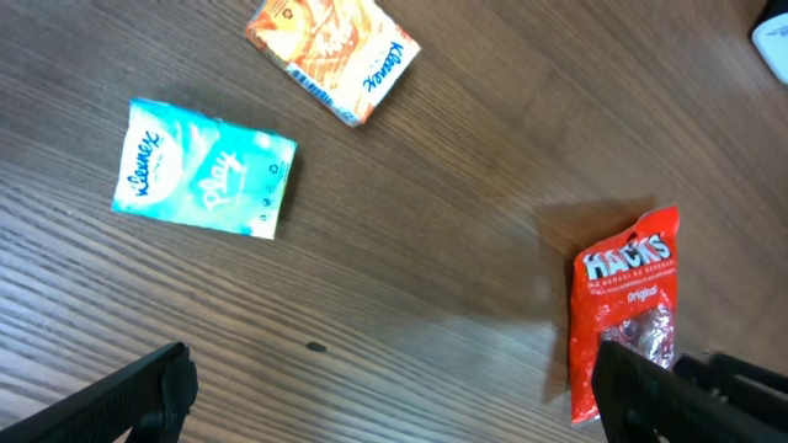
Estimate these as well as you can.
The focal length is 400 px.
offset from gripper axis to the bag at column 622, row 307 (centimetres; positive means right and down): (17.6, 12.1)
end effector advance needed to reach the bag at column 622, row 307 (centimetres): 17.6
